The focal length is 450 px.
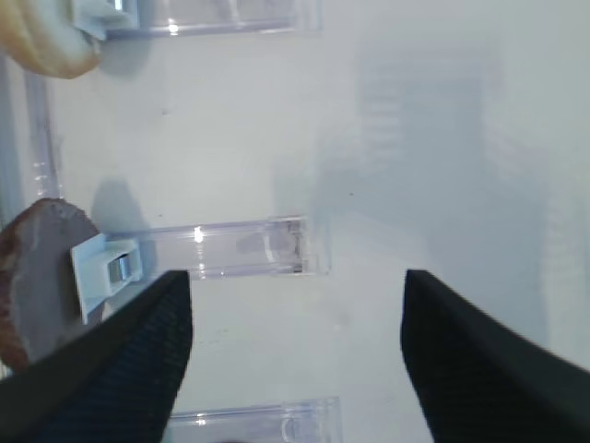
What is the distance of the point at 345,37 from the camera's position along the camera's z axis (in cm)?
26.4

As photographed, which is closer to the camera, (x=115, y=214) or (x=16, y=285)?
(x=16, y=285)

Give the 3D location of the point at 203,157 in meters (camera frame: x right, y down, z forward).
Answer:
(-0.058, -0.031, 0.276)

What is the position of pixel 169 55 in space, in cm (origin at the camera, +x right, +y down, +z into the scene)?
(-7.6, -8.9, 26.7)

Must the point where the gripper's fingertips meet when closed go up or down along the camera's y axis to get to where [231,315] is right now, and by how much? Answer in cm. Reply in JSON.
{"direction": "down", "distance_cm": 4.5}

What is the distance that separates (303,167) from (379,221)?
0.058 meters

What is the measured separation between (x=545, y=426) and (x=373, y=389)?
10.26 inches

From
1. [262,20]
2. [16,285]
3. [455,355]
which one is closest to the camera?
[455,355]

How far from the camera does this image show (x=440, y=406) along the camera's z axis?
0.097 m

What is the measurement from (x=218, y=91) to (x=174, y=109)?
0.029 m

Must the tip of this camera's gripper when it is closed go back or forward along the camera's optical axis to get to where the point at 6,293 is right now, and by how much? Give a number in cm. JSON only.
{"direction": "forward", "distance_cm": 7.1}

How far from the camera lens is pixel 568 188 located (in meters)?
0.276

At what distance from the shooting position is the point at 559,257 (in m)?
0.284

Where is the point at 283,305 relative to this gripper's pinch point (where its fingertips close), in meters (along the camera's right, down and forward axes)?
(-0.009, 0.038, 0.169)

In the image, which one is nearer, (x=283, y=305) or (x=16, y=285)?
(x=16, y=285)

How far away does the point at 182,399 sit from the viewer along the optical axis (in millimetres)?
303

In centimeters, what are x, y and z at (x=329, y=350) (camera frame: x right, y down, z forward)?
(2.1, 9.4, 29.6)

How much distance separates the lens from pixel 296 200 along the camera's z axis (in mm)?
280

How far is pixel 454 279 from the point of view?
11.30 inches

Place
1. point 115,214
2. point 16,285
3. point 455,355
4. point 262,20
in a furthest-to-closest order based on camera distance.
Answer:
point 115,214 > point 262,20 > point 16,285 > point 455,355

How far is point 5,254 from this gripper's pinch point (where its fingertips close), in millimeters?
150

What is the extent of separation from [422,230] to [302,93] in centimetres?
11.2

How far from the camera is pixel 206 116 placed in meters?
0.272

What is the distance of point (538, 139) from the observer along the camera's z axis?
27.2cm

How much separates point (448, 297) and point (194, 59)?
22.0 cm

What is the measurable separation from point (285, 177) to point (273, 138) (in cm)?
2.5
